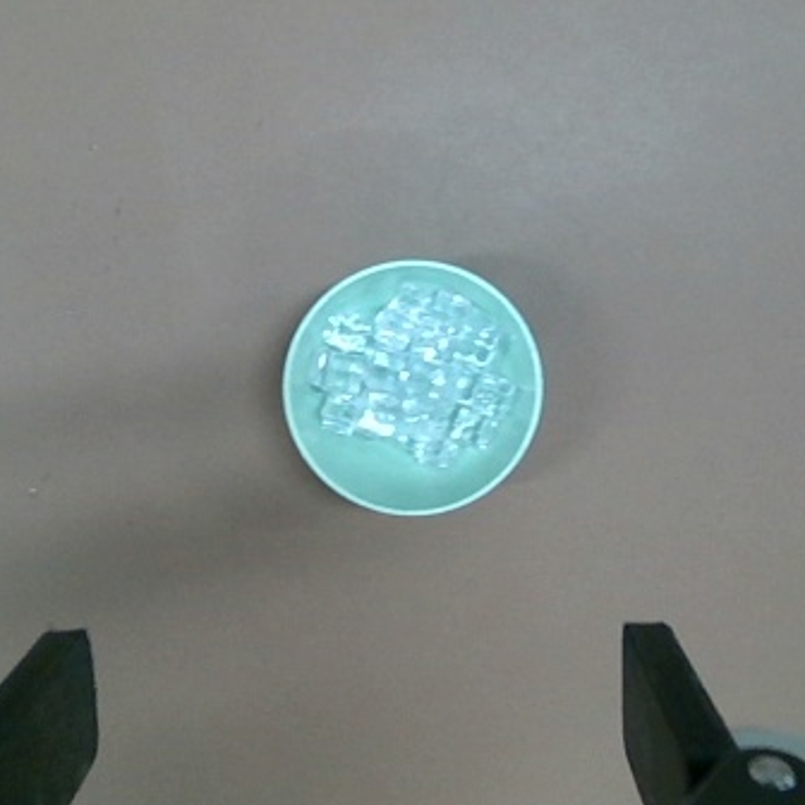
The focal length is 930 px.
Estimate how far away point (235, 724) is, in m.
0.55
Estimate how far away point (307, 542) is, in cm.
54.2
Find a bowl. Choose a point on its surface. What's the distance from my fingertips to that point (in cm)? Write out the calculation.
Where the fingertips would meet: pixel (358, 645), depth ≈ 16.4 cm
Bowl: pixel (415, 487), depth ≈ 51.2 cm
Ahead = object depth − fingertip depth = 51.2 − 16.4 = 34.8 cm
Right of the fingertips ≈ 0.8 cm
Down from the fingertips ≈ 3.9 cm
Total distance = √(ahead² + right² + down²) = √(34.8² + 0.8² + 3.9²) = 35.0 cm
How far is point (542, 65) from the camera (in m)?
0.52
